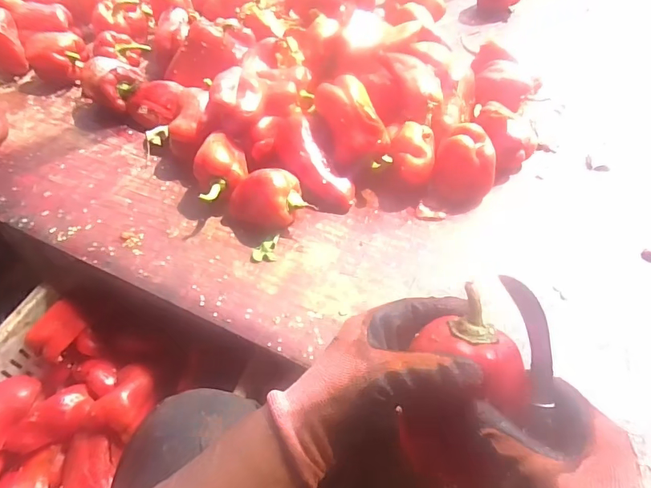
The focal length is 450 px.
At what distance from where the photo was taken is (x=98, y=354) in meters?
0.645

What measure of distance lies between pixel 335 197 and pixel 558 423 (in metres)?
0.410

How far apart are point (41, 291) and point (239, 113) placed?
0.384m

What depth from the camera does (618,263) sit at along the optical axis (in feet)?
1.881

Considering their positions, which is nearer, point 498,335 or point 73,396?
point 498,335

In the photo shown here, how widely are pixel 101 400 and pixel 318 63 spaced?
592 millimetres

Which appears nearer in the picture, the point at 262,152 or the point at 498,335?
the point at 498,335

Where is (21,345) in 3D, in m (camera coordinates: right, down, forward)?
(-0.430, 0.143, 0.634)

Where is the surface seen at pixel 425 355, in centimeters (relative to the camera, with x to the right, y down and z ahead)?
(6.5, 7.3, 29.4)

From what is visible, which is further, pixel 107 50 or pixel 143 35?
pixel 143 35

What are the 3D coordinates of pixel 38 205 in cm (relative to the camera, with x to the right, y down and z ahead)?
(-42.4, -5.8, 66.4)

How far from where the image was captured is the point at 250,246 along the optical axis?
1.967 feet

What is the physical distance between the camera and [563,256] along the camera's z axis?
1.916ft

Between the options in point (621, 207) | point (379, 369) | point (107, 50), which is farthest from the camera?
point (107, 50)

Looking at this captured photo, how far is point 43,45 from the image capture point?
81.8 cm

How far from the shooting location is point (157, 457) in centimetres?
32.6

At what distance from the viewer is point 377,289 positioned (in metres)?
0.555

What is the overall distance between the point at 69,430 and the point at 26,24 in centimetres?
76.9

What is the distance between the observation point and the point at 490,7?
983mm

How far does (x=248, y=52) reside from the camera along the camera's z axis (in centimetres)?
81.0

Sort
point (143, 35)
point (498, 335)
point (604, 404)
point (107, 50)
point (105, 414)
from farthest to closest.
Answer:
point (143, 35) > point (107, 50) > point (105, 414) > point (604, 404) > point (498, 335)

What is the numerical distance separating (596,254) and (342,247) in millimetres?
331

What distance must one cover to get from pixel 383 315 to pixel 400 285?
230 millimetres
